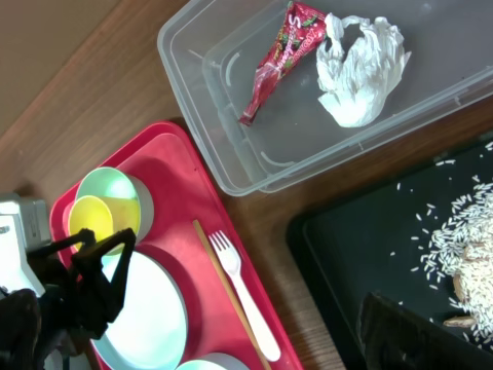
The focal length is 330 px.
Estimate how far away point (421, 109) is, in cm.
24.9
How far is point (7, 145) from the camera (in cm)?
62.8
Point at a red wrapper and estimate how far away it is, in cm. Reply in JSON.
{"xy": [302, 31], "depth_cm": 34.1}
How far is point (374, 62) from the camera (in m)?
0.297
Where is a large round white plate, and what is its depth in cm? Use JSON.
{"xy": [141, 343], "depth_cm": 47.3}
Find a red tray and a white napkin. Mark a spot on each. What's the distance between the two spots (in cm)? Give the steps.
Red tray: pixel (158, 158), depth ≈ 45.4 cm
White napkin: pixel (357, 81), depth ≈ 29.8 cm
Gap in the image plane ≈ 20.6 cm
Depth gap = 45.4 − 29.8 = 15.6 cm
Straight-line distance = √(gap in the image plane² + depth gap²) = √(20.6² + 15.6²) = 25.8 cm
